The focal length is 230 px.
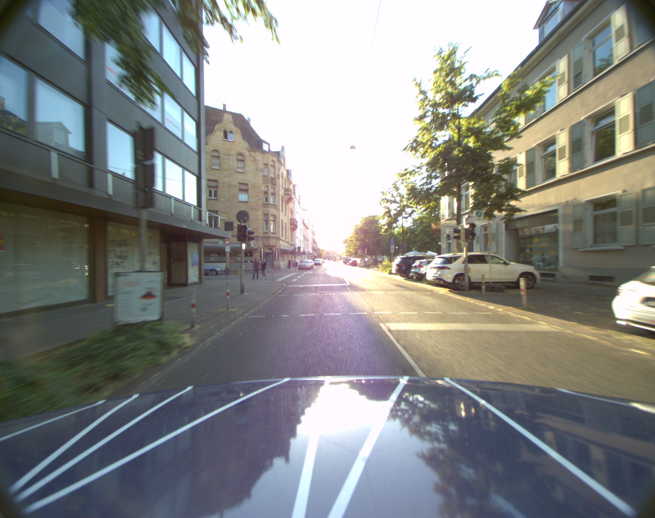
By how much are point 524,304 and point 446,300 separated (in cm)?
237

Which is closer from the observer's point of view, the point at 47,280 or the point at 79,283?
the point at 47,280

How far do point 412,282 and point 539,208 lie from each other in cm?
835

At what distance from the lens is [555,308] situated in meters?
7.21

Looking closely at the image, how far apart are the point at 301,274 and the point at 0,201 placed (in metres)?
20.9

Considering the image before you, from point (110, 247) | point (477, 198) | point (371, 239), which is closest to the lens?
point (110, 247)

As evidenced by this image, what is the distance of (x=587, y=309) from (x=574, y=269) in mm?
6592

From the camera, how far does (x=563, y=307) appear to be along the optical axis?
731 centimetres

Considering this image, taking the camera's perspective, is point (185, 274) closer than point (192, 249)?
Yes

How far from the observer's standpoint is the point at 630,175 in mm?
9391

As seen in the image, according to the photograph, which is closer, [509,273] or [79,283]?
[79,283]

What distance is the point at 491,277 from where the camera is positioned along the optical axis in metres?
10.6

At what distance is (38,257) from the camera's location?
6021mm

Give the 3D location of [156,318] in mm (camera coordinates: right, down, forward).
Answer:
(-3018, 999, 4032)

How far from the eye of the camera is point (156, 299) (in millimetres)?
4030

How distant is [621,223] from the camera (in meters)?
9.65

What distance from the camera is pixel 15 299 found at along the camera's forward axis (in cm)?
555

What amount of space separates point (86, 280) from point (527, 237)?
2132cm

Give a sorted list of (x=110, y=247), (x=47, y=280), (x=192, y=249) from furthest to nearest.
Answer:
1. (x=192, y=249)
2. (x=110, y=247)
3. (x=47, y=280)

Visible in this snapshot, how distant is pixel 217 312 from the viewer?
7440mm

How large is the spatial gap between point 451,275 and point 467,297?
4.60 ft

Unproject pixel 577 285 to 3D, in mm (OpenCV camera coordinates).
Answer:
(12348, 1163, 11411)

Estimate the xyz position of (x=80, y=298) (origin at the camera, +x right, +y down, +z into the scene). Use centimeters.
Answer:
(-756, 111, 700)
